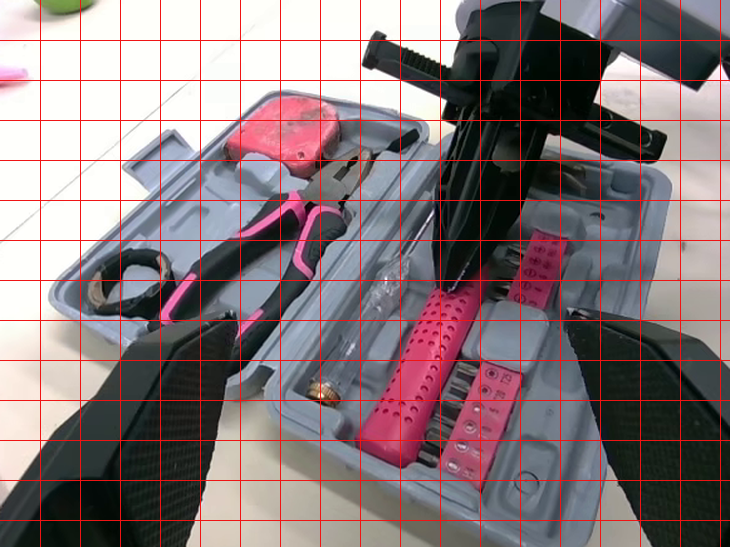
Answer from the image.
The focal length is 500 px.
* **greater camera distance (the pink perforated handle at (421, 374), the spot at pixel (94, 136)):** The spot at pixel (94, 136)
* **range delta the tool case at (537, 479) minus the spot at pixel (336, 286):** -5 centimeters
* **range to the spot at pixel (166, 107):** 39 centimeters
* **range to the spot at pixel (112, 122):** 39 centimeters
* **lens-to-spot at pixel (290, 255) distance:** 25 centimeters
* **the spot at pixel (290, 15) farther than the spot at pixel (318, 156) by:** 19 centimeters
